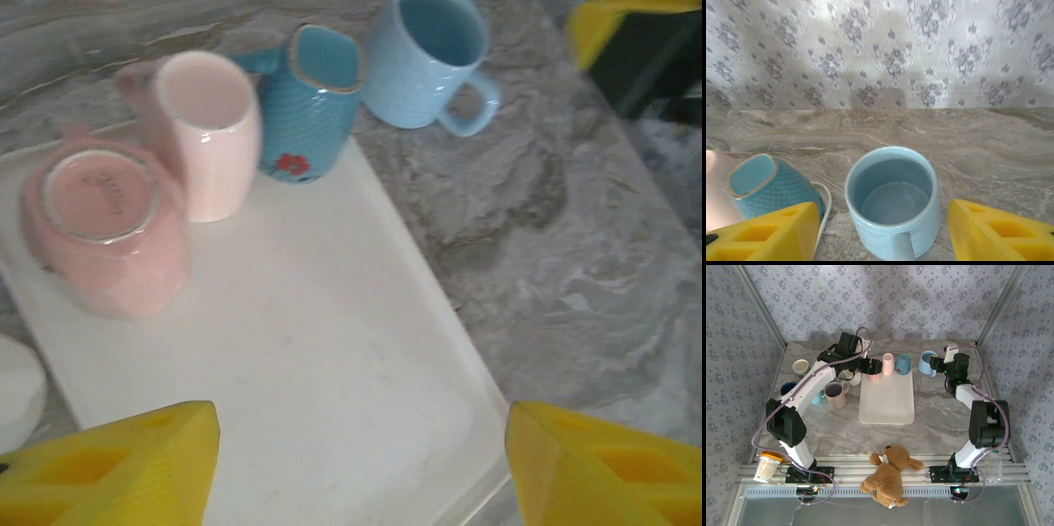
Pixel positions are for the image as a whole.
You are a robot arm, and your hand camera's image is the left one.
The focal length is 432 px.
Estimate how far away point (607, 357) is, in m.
0.44
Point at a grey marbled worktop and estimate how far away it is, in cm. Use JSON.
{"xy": [571, 243], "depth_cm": 46.2}
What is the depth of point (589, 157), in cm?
51.3
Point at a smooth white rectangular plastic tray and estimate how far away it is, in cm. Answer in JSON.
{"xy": [331, 373], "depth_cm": 32.6}
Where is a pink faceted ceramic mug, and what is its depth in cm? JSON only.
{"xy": [100, 235], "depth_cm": 19.0}
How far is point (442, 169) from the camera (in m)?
0.42
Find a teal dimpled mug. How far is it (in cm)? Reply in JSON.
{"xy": [311, 104], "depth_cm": 27.5}
